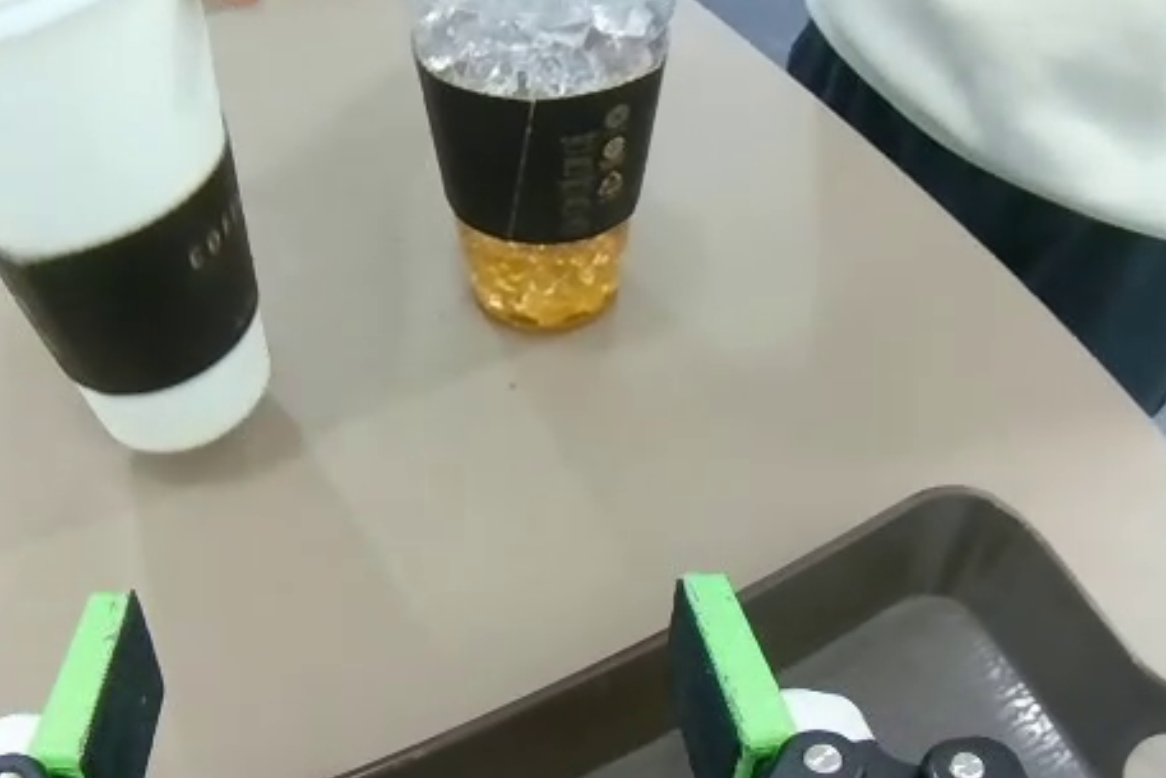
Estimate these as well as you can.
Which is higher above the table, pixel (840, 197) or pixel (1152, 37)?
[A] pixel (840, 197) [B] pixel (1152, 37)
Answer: B
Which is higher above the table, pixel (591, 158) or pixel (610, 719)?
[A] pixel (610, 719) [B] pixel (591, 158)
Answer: B
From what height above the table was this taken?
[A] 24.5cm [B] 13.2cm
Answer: A
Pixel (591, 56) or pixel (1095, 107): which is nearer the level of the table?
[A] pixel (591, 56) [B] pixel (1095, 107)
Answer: B
